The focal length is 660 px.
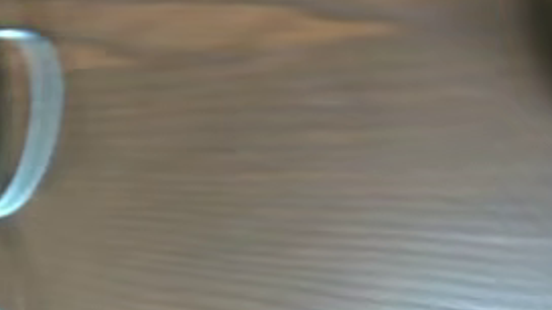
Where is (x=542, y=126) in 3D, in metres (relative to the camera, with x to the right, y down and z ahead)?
(0.065, -0.007, 0.168)

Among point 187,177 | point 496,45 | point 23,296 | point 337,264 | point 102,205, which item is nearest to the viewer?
point 496,45

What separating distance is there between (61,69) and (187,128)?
73 millimetres

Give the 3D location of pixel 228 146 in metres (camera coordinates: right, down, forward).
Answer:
(-0.016, -0.002, 0.221)

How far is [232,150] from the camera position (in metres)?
0.220

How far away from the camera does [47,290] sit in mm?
273

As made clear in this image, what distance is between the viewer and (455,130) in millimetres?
179

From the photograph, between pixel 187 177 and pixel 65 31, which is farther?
pixel 65 31

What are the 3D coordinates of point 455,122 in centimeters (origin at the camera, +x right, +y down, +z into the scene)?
(4.7, -0.8, 18.0)

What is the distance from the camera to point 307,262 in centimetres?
20.3

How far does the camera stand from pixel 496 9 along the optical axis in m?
0.175

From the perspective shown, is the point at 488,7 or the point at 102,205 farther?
the point at 102,205

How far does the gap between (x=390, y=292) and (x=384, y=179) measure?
0.106 ft

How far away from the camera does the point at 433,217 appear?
0.598 ft

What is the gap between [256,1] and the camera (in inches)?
8.48

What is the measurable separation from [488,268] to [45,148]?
0.605 ft

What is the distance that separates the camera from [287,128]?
0.208m

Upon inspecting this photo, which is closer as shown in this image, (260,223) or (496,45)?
(496,45)

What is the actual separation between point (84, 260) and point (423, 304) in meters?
0.141

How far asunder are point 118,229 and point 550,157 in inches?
6.07

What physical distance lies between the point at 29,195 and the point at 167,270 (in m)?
0.084

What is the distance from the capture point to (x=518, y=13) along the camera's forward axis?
0.172 metres

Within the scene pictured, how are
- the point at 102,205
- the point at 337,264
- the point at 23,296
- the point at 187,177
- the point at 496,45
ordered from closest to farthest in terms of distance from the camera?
the point at 496,45 < the point at 337,264 < the point at 187,177 < the point at 102,205 < the point at 23,296
